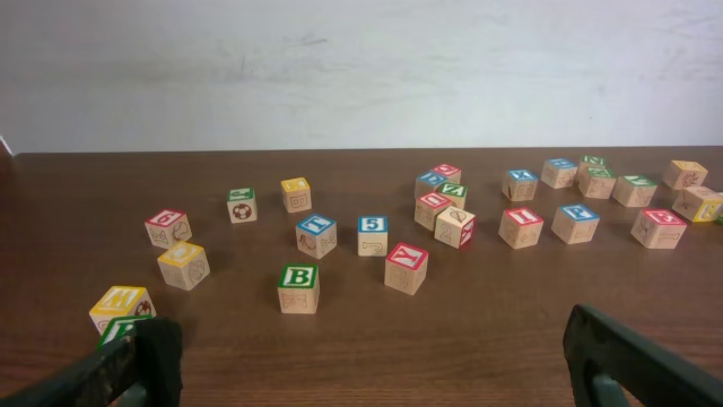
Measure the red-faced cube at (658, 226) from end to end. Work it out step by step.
Actual size ≈ 4.8 cm
Opposite edges: (647, 248), (668, 210)
Size in pixels = sqrt((668 - 647)^2 + (248 - 210)^2) = 43 px
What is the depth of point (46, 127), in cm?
59.1
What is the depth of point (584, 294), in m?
0.333
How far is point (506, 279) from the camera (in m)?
0.350
